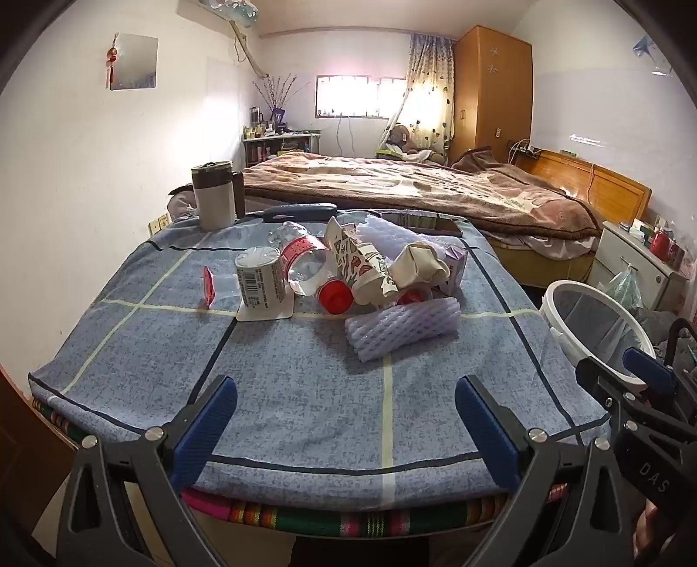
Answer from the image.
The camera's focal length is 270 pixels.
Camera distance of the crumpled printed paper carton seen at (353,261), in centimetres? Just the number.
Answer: 23.3
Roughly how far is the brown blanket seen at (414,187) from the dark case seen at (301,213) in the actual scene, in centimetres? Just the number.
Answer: 77.7
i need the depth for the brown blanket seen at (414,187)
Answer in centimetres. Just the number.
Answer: 107.9
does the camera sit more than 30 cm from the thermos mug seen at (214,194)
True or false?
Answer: true
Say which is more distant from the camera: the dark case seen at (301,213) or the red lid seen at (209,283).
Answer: dark case
